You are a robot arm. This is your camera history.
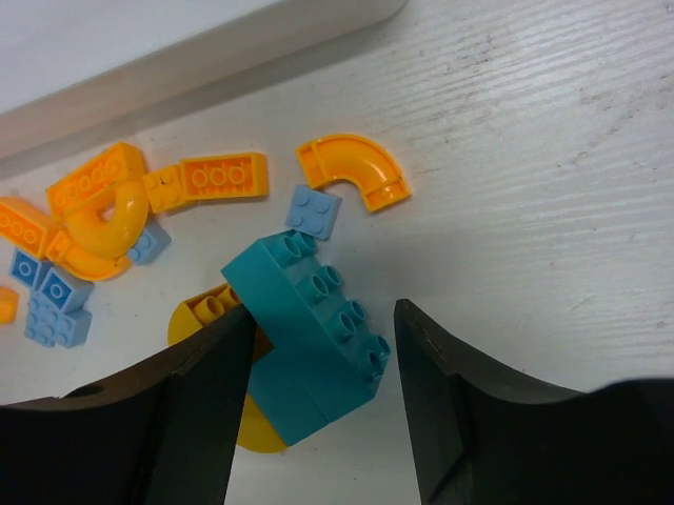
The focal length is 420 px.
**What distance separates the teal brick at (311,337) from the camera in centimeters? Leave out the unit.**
13.3

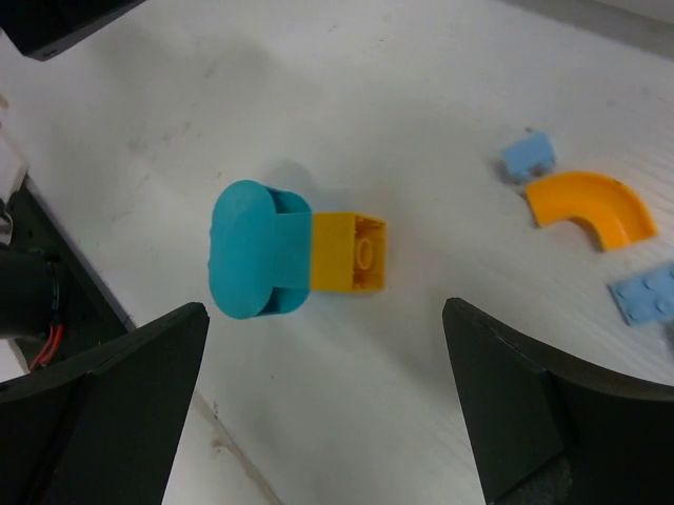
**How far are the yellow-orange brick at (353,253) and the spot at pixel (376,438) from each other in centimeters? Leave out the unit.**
8.7

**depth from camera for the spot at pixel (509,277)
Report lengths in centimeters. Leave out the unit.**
16.1

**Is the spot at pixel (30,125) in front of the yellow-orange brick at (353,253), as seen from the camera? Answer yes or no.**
No

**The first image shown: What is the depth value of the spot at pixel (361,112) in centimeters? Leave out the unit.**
14.9

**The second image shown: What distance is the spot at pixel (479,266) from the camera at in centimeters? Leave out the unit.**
16.7

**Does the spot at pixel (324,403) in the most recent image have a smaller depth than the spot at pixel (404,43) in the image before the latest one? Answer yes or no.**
No

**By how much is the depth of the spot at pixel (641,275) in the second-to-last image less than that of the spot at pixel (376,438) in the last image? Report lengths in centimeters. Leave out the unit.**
5.0

